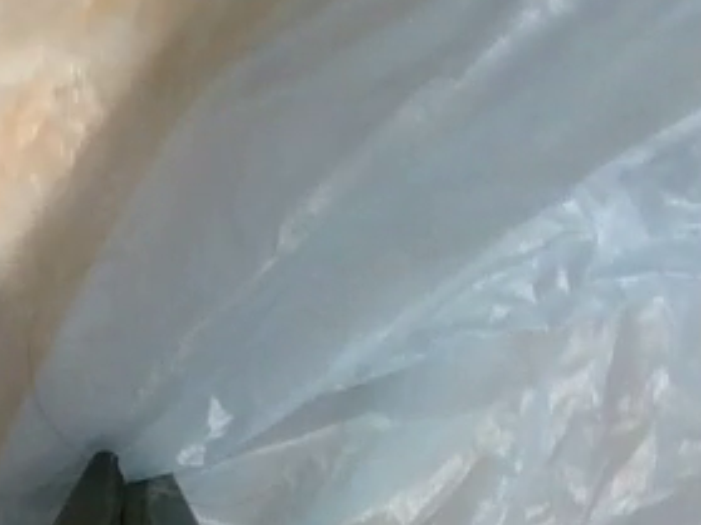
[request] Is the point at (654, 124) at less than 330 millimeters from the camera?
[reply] Yes.
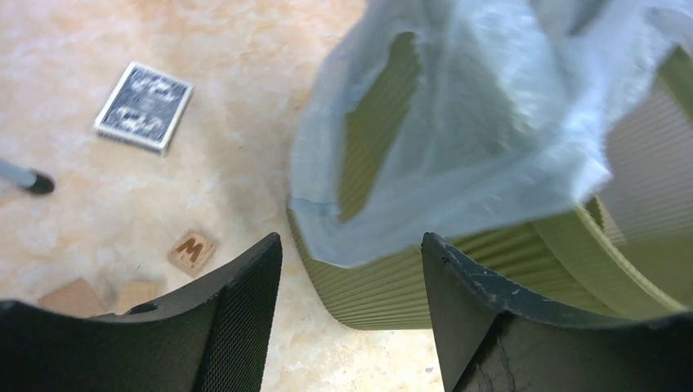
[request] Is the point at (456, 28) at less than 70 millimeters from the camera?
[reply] No.
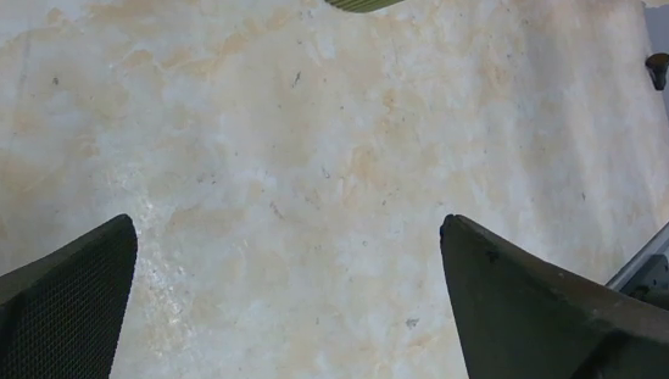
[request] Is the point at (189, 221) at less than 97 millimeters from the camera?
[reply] No.
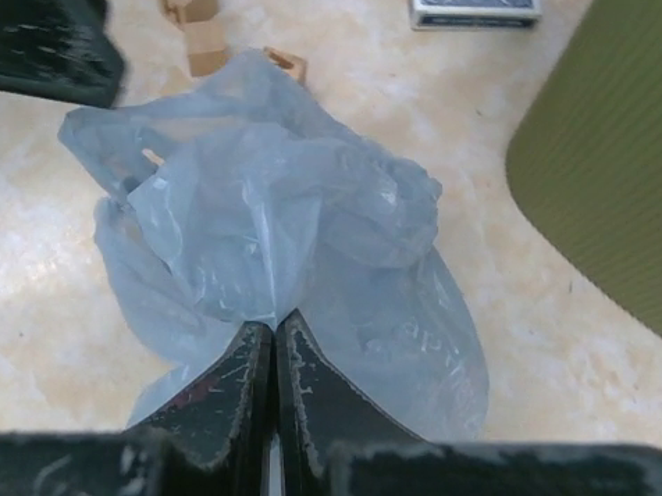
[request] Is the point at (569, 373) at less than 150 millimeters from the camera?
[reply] No.
